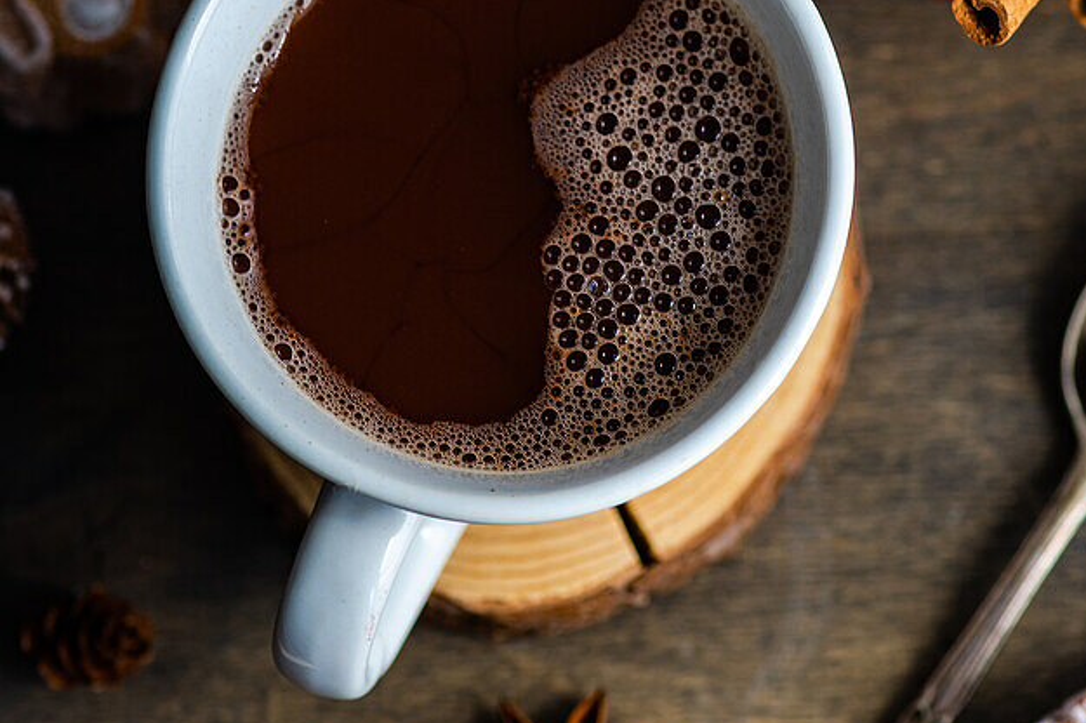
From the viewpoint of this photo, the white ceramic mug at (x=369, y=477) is 27.5 centimetres away.
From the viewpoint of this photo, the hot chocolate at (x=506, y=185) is 30.1 centimetres away.
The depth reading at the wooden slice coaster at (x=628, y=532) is 34.1 centimetres.
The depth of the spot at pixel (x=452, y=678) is 35.7 centimetres.
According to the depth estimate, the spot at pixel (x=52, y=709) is 35.8 centimetres from the camera.
